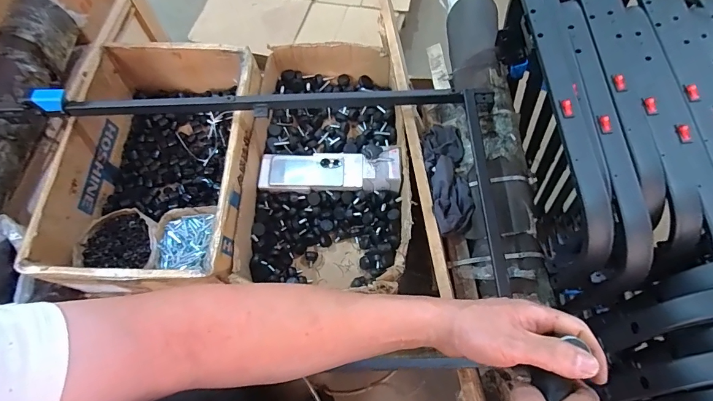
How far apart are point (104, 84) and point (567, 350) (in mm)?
1046

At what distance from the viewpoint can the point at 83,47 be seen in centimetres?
109.1

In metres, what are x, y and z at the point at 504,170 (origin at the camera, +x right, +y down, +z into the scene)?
(0.270, -0.055, 0.690)

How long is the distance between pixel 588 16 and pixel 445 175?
0.334m

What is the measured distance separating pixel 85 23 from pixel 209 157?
0.554 metres

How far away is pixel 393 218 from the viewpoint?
809mm

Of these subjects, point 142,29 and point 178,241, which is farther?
point 142,29

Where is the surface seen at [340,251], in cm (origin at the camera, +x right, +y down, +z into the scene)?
(-3.5, 11.0, 81.9)

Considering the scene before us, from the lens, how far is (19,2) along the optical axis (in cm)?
87.6

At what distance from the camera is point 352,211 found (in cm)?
81.5

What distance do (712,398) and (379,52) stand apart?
823 mm

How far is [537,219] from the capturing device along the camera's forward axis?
2.097 feet

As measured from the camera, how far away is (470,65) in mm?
808

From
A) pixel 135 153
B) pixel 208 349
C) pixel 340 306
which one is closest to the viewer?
pixel 208 349

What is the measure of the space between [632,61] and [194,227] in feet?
2.705

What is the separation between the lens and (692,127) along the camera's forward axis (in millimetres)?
507

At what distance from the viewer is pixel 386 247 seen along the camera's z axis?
780mm

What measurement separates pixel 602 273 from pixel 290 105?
59.2 centimetres

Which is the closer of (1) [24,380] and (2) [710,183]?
(1) [24,380]

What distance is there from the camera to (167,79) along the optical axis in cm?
90.3

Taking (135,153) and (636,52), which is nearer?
(636,52)

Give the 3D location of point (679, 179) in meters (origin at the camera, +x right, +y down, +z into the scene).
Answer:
(0.415, -0.026, 0.484)

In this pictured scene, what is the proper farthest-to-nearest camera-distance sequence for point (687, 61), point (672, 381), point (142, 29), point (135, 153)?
1. point (142, 29)
2. point (135, 153)
3. point (687, 61)
4. point (672, 381)
